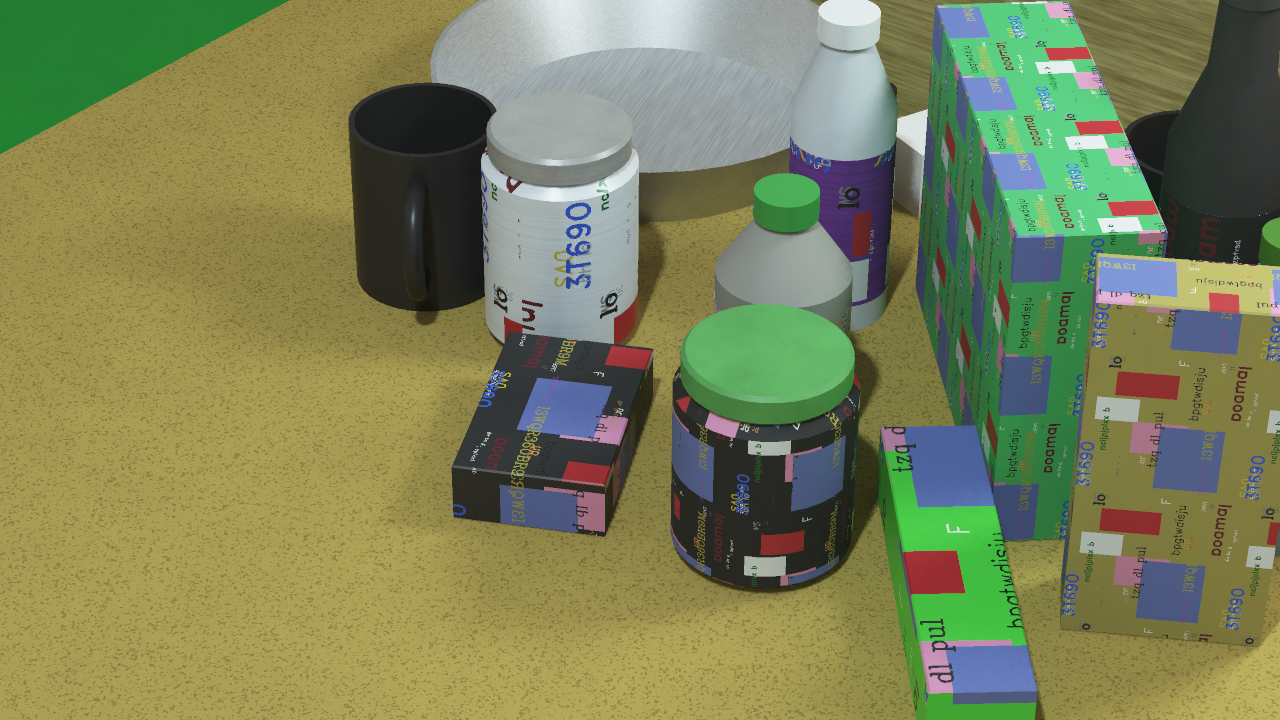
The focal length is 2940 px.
- Which has the larger distance to the camera, the spot at x=388, y=33 or the jar near x=764, y=446? Format: JSON
- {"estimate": "spot at x=388, y=33"}
- Along the viewing direction, how far away is the box near x=952, y=577? (Unit: centimeters) Format: JSON
- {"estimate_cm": 126}
- What is the distance between the box near x=952, y=577 and the jar near x=764, y=446, measured point to point? (Unit: centimeters) Format: JSON
- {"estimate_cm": 10}
- Which one's nearer, the spot at x=905, y=229 or the spot at x=77, y=694? Format: JSON
- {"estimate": "spot at x=77, y=694"}
